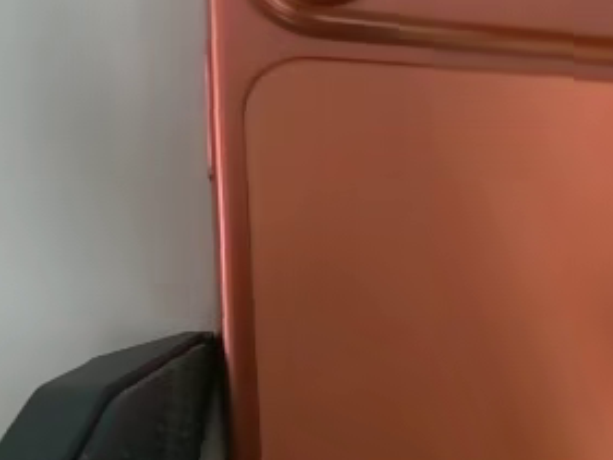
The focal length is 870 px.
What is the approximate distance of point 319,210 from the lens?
9.9 centimetres

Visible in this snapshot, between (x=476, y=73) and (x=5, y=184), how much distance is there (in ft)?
0.191

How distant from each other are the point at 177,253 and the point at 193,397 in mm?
22

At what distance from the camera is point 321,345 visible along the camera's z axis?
94 mm

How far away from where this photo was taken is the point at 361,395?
94mm

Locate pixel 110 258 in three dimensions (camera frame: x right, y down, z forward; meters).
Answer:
(-0.023, 0.003, 0.105)

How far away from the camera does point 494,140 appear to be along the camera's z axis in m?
0.108

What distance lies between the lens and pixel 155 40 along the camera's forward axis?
115 millimetres

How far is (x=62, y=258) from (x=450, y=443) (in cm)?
5.0

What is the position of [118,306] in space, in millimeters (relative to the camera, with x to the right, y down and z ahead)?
(-22, 9, 104)

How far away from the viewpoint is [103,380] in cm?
7.9

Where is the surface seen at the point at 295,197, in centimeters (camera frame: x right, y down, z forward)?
(-0.1, -0.4, 9.9)

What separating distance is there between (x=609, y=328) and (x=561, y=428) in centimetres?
1.5

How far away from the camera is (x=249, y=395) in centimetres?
9.1

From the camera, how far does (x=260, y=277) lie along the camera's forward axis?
0.095 metres

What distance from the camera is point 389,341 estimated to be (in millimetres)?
97

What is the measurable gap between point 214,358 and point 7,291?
25mm

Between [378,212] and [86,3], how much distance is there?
4.6cm
